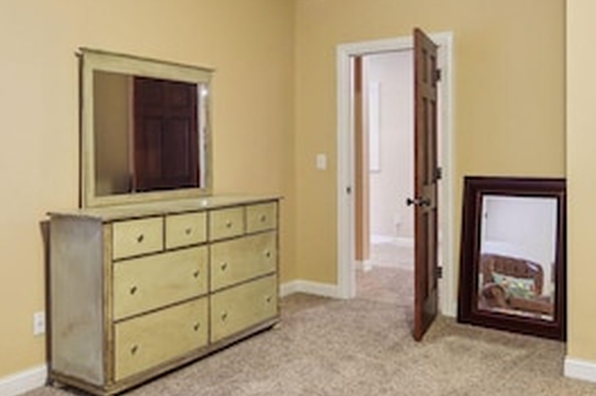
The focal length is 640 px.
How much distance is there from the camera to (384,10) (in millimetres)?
4759

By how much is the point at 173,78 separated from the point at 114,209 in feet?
3.43

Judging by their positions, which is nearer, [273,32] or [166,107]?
[166,107]

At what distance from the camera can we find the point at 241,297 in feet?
12.7

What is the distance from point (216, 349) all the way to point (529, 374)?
1685mm

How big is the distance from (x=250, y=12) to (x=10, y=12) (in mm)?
2081

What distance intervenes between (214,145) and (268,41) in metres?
1.07

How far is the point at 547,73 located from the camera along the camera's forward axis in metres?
4.27

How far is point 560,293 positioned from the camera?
4.30 m

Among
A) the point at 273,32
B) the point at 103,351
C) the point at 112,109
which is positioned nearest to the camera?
the point at 103,351

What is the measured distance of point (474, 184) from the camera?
4.58 m

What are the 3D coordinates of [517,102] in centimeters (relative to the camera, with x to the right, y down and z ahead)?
(145, -66, 440)

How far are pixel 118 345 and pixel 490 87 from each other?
2989 mm

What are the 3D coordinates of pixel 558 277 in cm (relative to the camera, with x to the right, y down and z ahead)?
(164, 49, 432)

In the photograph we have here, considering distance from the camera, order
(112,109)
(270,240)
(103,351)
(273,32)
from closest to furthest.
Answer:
(103,351)
(112,109)
(270,240)
(273,32)

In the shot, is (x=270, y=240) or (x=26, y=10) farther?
(x=270, y=240)

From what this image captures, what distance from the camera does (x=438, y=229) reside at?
15.2ft

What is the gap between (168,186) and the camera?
154 inches

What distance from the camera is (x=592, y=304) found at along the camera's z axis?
3.49 m

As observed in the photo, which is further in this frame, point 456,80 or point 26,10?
point 456,80

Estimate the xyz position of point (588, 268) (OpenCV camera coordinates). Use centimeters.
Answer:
(147, 34, 348)

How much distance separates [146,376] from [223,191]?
1.56 meters

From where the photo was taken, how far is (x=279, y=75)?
4985 millimetres
